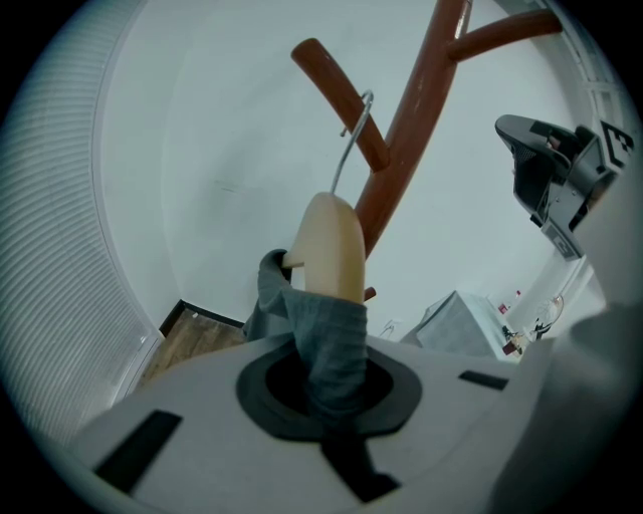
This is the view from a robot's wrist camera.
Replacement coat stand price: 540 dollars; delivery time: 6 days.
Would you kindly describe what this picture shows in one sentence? A fisheye view shows a grey-green garment on a pale hanger hooked onto a brown wooden rack in a white-walled room, with robotic equipment on the right.
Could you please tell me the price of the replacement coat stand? 540 dollars
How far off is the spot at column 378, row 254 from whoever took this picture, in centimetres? 59.0 cm
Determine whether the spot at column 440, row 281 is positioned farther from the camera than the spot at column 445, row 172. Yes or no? Yes
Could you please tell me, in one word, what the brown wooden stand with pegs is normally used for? Hanging
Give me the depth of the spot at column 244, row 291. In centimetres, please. 68.3 cm
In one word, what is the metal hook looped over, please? Peg
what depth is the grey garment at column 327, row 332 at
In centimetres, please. 6.6 cm
